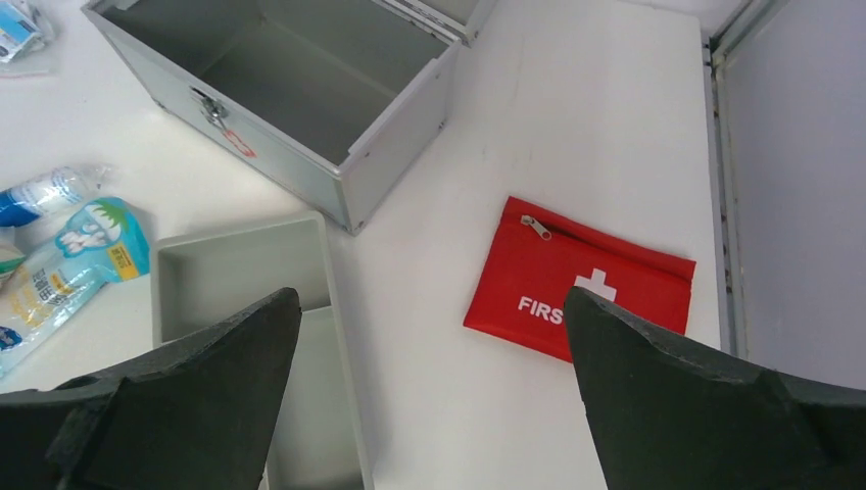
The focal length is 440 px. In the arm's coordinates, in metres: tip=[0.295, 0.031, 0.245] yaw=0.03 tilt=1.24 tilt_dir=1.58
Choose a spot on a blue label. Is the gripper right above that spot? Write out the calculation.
Blue label: at (10, 339)
Where the gripper would land: (417, 361)
Gap right in the picture: about -0.324 m
Gap up in the picture: about 0.016 m
Picture right, in the arm's axes = (cos(yaw), sin(yaw)) = (cos(0.03), sin(0.03)) = (1.000, 0.030)
Picture up, in the arm's axes = (-sin(yaw), cos(yaw)) = (-0.030, 1.000)
Move = gap right * picture right + gap up * picture up = -0.324 * (1.000, 0.030) + 0.016 * (-0.030, 1.000) = (-0.324, 0.006) m
New position = tip + move = (0.295, 0.031) + (-0.324, 0.006) = (-0.029, 0.037) m
Length of the move = sqrt((-0.324)^2 + 0.006^2) = 0.324 m
Lined up (within 0.02 m)? 0.324 >= 0.02, so no
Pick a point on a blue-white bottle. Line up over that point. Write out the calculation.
Blue-white bottle: at (61, 188)
Where the gripper would land: (417, 361)
Gap right in the picture: about -0.310 m
Gap up in the picture: about 0.142 m
Picture right, in the arm's axes = (cos(yaw), sin(yaw)) = (cos(0.03), sin(0.03)) = (1.000, 0.030)
Picture up, in the arm's axes = (-sin(yaw), cos(yaw)) = (-0.030, 1.000)
Move = gap right * picture right + gap up * picture up = -0.310 * (1.000, 0.030) + 0.142 * (-0.030, 1.000) = (-0.314, 0.133) m
New position = tip + move = (0.295, 0.031) + (-0.314, 0.133) = (-0.019, 0.164) m
Length of the move = sqrt((-0.314)^2 + 0.133^2) = 0.341 m
Lined up already (within 0.02 m)? 0.341 >= 0.02, so no
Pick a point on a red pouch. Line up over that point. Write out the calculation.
Red pouch: at (551, 255)
Where the gripper would land: (417, 361)
Gap right in the picture: about 0.121 m
Gap up in the picture: about 0.091 m
Picture right, in the arm's axes = (cos(yaw), sin(yaw)) = (cos(0.03), sin(0.03)) = (1.000, 0.030)
Picture up, in the arm's axes = (-sin(yaw), cos(yaw)) = (-0.030, 1.000)
Move = gap right * picture right + gap up * picture up = 0.121 * (1.000, 0.030) + 0.091 * (-0.030, 1.000) = (0.118, 0.095) m
New position = tip + move = (0.295, 0.031) + (0.118, 0.095) = (0.413, 0.126) m
Length of the move = sqrt(0.118^2 + 0.095^2) = 0.151 m
Lined up already (within 0.02 m)? 0.151 >= 0.02, so no
